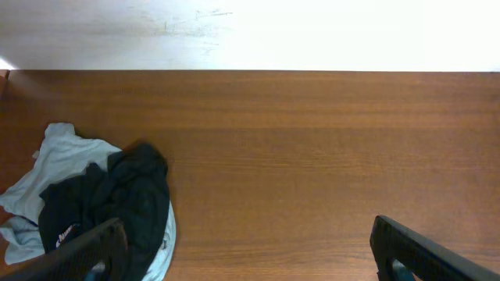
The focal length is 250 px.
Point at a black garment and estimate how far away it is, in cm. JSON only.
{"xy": [123, 193], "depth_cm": 47.4}
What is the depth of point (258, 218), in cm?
49.6
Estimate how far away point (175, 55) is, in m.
0.556
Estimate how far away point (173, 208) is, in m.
0.501
